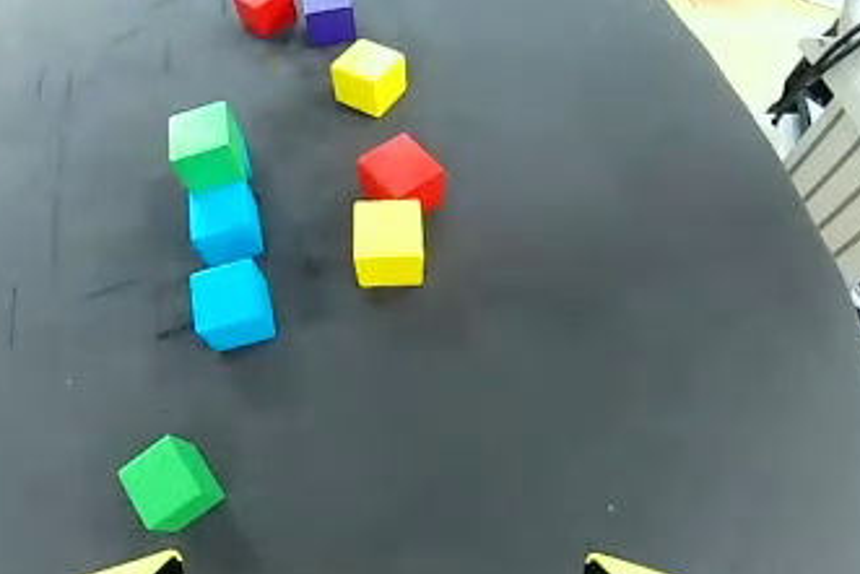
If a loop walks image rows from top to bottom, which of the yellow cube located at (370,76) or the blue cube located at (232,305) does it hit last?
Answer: the blue cube
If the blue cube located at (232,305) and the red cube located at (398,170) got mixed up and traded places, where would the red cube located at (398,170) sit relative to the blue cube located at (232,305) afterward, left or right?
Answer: left
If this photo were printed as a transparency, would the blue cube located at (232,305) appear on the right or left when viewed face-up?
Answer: left
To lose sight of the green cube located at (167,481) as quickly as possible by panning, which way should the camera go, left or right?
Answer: right
